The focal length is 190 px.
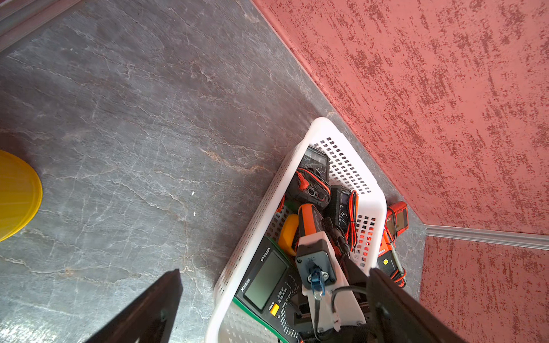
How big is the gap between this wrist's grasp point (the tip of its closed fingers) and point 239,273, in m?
0.14

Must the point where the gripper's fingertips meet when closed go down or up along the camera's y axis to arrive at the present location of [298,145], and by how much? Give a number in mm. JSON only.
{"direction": "up", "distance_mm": 86}

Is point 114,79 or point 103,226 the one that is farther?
point 114,79

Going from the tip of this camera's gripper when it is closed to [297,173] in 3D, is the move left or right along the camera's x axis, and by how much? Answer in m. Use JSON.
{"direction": "right", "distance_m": 0.040}

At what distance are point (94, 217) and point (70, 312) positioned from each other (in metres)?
0.10

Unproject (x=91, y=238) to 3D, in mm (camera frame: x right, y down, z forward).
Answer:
(-212, 75, 226)

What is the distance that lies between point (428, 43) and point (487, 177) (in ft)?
1.35

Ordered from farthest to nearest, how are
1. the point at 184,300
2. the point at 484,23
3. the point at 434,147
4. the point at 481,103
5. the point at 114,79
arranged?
1. the point at 434,147
2. the point at 481,103
3. the point at 484,23
4. the point at 184,300
5. the point at 114,79

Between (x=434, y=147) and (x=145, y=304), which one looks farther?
(x=434, y=147)

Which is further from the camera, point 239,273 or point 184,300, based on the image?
point 184,300

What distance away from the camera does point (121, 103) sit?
0.837 feet

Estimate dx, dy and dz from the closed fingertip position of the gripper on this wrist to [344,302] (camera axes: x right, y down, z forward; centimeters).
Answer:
(7.6, 8.1, 10.8)

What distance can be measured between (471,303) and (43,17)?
1184 mm

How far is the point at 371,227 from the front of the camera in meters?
0.40

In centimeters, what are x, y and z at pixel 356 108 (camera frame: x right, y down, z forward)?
(23.0, -15.7, 52.8)

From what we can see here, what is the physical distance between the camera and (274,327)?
9.88 inches

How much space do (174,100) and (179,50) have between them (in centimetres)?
7.9

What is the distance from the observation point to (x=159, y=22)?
0.29m

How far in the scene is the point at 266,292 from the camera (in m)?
0.26

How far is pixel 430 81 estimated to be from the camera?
397mm

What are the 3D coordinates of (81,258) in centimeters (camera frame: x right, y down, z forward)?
(-21.8, 9.4, 21.9)

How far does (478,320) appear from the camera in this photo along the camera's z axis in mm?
620

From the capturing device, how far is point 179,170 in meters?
0.29

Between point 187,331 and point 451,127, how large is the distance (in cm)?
64.9

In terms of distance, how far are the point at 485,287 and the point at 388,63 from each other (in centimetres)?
78.5

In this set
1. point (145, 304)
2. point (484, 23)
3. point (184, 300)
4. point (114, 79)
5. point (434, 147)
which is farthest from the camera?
point (434, 147)

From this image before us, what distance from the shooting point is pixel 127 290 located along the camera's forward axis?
0.24 m
